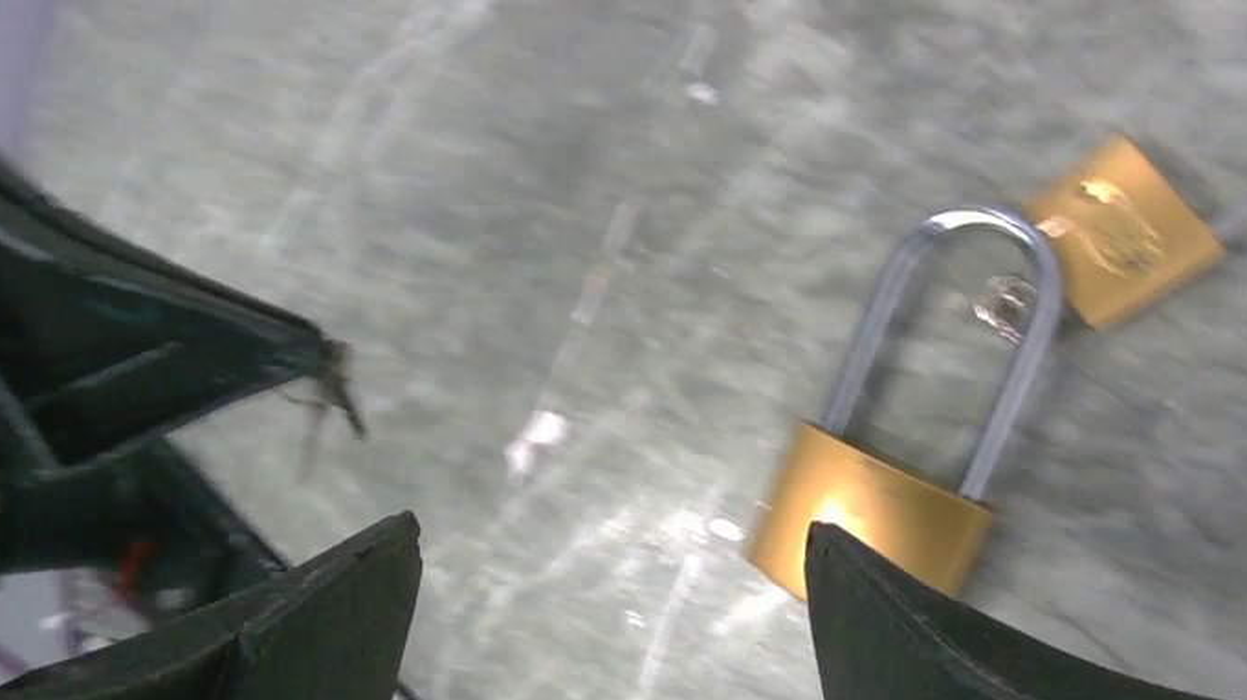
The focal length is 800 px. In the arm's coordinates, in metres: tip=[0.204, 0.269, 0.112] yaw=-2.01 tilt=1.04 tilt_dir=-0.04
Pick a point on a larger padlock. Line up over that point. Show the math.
Larger padlock: pixel (919, 521)
Going straight down, the gripper lands at: (816, 513)
Offset right in the image: about 0.034 m
Offset up in the image: about -0.001 m
Image right, in the arm's axes = (cos(yaw), sin(yaw)) = (cos(-2.01), sin(-2.01)) = (-0.425, -0.905)
Image up, in the arm's axes = (-sin(yaw), cos(yaw)) = (0.905, -0.425)
Move = offset right * image right + offset up * image up = 0.034 * (-0.425, -0.905) + (-0.001) * (0.905, -0.425) = (-0.015, -0.030) m
New position = tip + move = (0.204, 0.269) + (-0.015, -0.030) = (0.189, 0.239) m
Distance to move = sqrt((-0.015)^2 + (-0.030)^2) = 0.034 m
Lined up before moving (within 0.02 m)? 0.034 >= 0.02, so no
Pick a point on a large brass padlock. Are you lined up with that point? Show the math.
Large brass padlock: pixel (1136, 242)
Going straight down, the gripper lands at: (816, 513)
Offset right in the image: about 0.083 m
Offset up in the image: about 0.066 m
Image right, in the arm's axes = (cos(yaw), sin(yaw)) = (cos(-2.01), sin(-2.01)) = (-0.425, -0.905)
Image up, in the arm's axes = (-sin(yaw), cos(yaw)) = (0.905, -0.425)
Move = offset right * image right + offset up * image up = 0.083 * (-0.425, -0.905) + 0.066 * (0.905, -0.425) = (0.024, -0.103) m
New position = tip + move = (0.204, 0.269) + (0.024, -0.103) = (0.228, 0.166) m
Distance to move = sqrt(0.024^2 + (-0.103)^2) = 0.106 m
Lined up (within 0.02 m)? 0.106 >= 0.02, so no
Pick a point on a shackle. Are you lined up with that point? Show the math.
Shackle: pixel (994, 218)
Going straight down, the gripper lands at: (816, 513)
Offset right in the image: about 0.052 m
Offset up in the image: about 0.078 m
Image right, in the arm's axes = (cos(yaw), sin(yaw)) = (cos(-2.01), sin(-2.01)) = (-0.425, -0.905)
Image up, in the arm's axes = (-sin(yaw), cos(yaw)) = (0.905, -0.425)
Move = offset right * image right + offset up * image up = 0.052 * (-0.425, -0.905) + 0.078 * (0.905, -0.425) = (0.048, -0.080) m
New position = tip + move = (0.204, 0.269) + (0.048, -0.080) = (0.252, 0.189) m
Distance to move = sqrt(0.048^2 + (-0.080)^2) = 0.093 m
Lined up (within 0.02 m)? 0.093 >= 0.02, so no
